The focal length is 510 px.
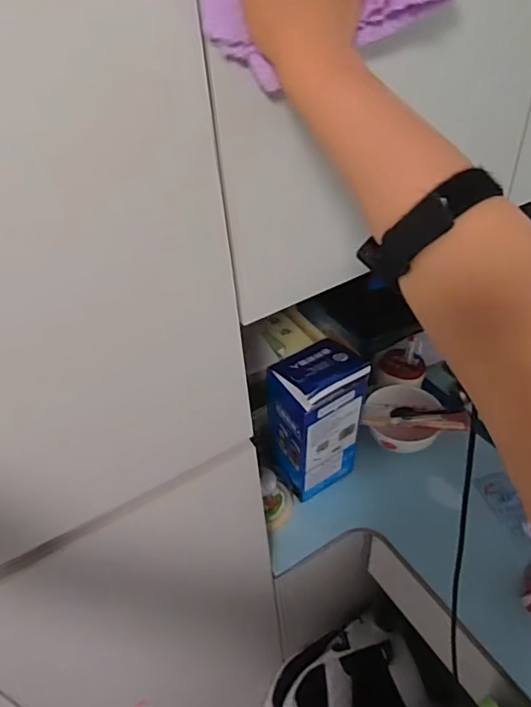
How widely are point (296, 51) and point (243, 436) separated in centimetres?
38.0

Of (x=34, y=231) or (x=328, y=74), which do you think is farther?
(x=34, y=231)

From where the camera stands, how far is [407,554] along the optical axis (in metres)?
0.813

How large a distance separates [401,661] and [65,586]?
751 mm

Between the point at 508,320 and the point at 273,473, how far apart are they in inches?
24.96

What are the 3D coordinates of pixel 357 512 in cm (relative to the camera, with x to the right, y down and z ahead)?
(15.5, 26.8, 86.2)

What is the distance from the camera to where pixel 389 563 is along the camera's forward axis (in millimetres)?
842

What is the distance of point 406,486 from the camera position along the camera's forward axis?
2.811 ft

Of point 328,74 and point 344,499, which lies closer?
point 328,74

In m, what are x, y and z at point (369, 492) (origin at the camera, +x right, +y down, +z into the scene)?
(0.177, 0.237, 0.874)

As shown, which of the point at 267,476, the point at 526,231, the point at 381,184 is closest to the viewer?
the point at 526,231

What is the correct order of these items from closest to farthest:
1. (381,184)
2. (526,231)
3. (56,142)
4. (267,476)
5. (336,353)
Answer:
(526,231), (381,184), (56,142), (336,353), (267,476)

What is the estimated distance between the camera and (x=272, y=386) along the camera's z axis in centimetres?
76.6

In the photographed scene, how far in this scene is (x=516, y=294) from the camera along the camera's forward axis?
0.844ft

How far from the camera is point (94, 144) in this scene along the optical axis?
0.443m

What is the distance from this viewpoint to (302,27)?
0.987 feet

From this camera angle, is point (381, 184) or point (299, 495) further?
point (299, 495)

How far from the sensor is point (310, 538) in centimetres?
84.2

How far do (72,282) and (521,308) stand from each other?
14.60 inches

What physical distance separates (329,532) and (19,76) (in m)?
0.739

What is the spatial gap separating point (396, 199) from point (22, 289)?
0.319 meters

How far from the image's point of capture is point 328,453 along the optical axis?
808mm

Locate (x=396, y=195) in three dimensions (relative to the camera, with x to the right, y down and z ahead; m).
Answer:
(0.075, -0.091, 0.293)
